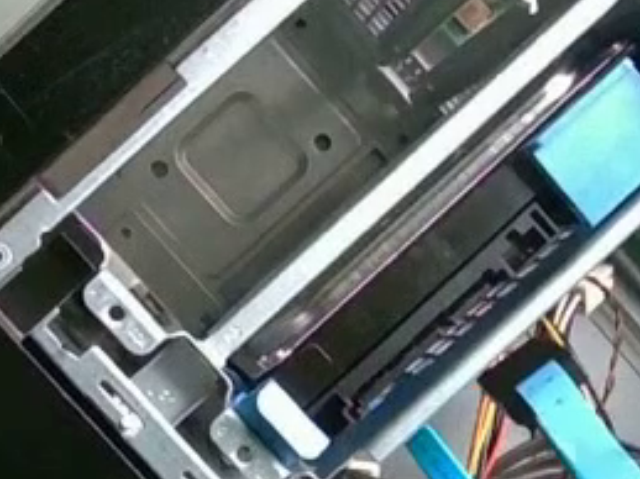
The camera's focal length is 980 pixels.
Query: Check whether the distance from the camera to the disk seen at (450, 314) is below 130 mm. Yes or no?
Result: no
Query: How far into the scene is pixel (349, 99), counting from the camera?
Result: 349 mm
Query: Is pixel (517, 317) farther from the camera than pixel (154, 455), or is it the other way around?
Result: pixel (517, 317)
Query: What's the range from the camera to pixel (423, 344)?
Result: 196 mm
Query: Pixel (525, 161) is how far from the camera?
Result: 199 mm
